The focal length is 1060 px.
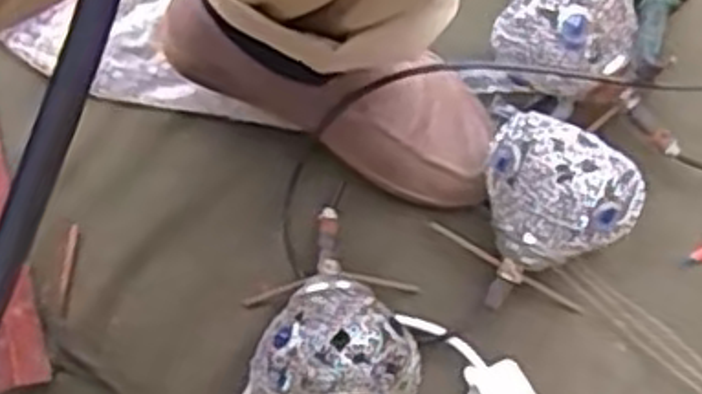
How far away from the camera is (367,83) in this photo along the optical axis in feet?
2.24

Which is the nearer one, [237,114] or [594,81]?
[594,81]

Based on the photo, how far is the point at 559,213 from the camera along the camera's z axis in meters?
0.66

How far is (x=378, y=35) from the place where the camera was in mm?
590

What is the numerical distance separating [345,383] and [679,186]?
0.28m

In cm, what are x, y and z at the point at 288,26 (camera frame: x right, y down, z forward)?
(-3.5, -9.6, 59.8)

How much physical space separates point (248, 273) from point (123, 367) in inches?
4.12

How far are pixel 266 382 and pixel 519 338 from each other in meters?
0.18

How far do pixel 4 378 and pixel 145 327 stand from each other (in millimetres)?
95

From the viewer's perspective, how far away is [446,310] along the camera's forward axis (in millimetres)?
737

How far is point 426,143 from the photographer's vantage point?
0.72 metres

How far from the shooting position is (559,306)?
73.4 cm

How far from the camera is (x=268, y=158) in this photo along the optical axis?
0.77 metres

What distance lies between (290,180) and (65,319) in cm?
17.9

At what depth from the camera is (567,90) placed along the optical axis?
727mm

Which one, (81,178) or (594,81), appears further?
(81,178)

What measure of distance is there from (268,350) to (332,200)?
0.14 m

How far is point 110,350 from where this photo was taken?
2.439 ft

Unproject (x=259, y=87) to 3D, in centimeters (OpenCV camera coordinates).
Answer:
(-6.1, -7.3, 71.3)

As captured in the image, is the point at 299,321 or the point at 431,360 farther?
the point at 431,360

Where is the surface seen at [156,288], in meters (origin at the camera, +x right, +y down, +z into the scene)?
(-0.136, 0.064, 0.758)
